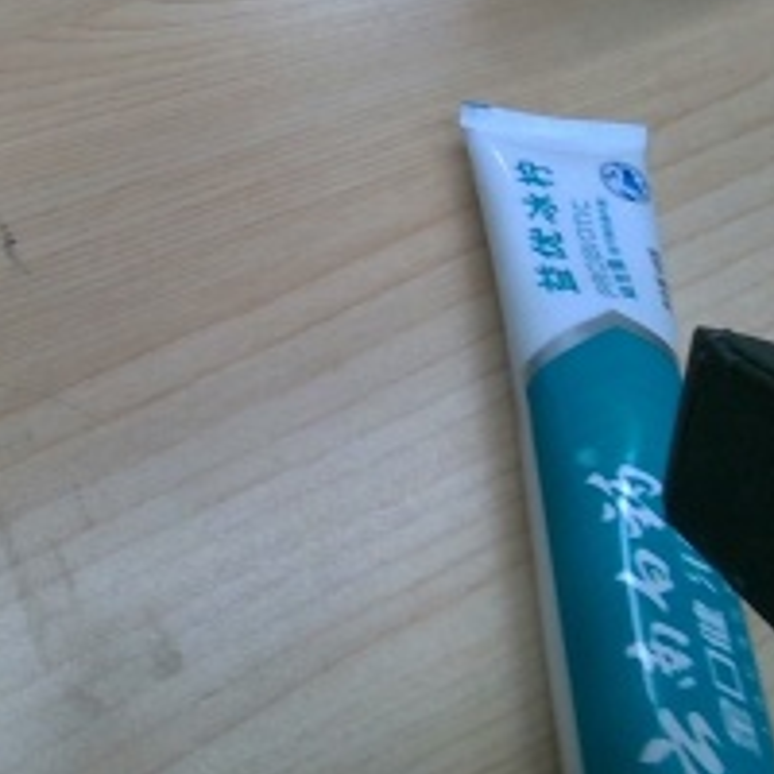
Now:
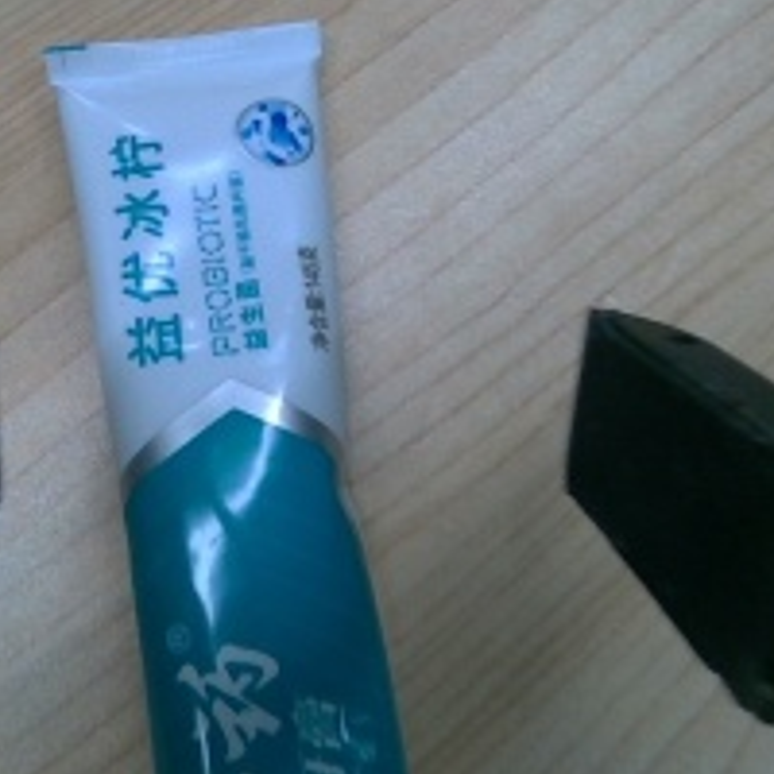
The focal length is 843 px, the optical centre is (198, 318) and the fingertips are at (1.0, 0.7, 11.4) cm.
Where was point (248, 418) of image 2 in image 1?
[627, 334]
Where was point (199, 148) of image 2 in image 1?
[575, 178]
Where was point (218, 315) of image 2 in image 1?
[598, 274]
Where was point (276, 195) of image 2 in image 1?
[630, 216]
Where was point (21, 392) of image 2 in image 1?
[412, 321]
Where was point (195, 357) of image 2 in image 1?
[586, 293]
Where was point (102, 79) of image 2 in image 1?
[501, 128]
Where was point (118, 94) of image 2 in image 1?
[513, 138]
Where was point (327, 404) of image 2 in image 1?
[676, 343]
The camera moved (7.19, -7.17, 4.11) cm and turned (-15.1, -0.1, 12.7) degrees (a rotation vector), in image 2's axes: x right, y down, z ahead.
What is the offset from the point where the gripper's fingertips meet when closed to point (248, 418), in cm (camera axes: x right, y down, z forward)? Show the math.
Same point in image 1: (627, 334)
Lens distortion: small
Without the rotation = (627, 334) rotated by (15.1, 0.1, -12.7) degrees = (616, 8)
Shift in y = 8 - 418 = -410 px
Pixels from centre = 8 - 318 = -310 px
Depth = (focal length * move down - pixels from centre * move ahead) / shift = (843 * (-7.17) - (-310) * 4.11) / (-410) = (-6044.31 - (-1274.1)) / (-410) = -4770.21 / (-410) = 11.6 cm
Right of the camera = (x - centre x) * depth / focal length = (248 - 198) * 11.6 / 843 = 0.7 cm
Down from the camera = (y - centre y) * depth / focal length = (418 - 318) * 11.6 / 843 = 1.4 cm
From the fingertips = (right, down, depth) - fingertips = (0.7, 1.4, 11.6) - (1.0, 0.7, 11.4) = (-0.3, 0.7, 0.2) cm
Between the fingers? yes
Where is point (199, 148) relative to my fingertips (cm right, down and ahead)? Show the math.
Same point in image 1: (575, 178)
Lens distortion: small
Without the rotation = (575, 178) rotated by (15.1, 0.1, -12.7) degrees = (544, -157)
Shift in x = 544 - 199 = 345 px
Pixels from centre = 544 - 198 = 346 px
Depth = (focal length * move right - pixels from centre * move ahead) / shift = (843 * 7.19 - 346 * 4.11) / 345 = (6061.17 - 1422.06) / 345 = 4639.11 / 345 = 13.4 cm
Right of the camera = (x - centre x) * depth / focal length = (199 - 198) * 13.4 / 843 = 0.0 cm
Down from the camera = (y - centre y) * depth / focal length = (148 - 318) * 13.4 / 843 = -2.7 cm
From the fingertips = (right, down, depth) - fingertips = (0.0, -2.7, 13.4) - (1.0, 0.7, 11.4) = (-1.0, -3.4, 2.0) cm
Between the fingers? no
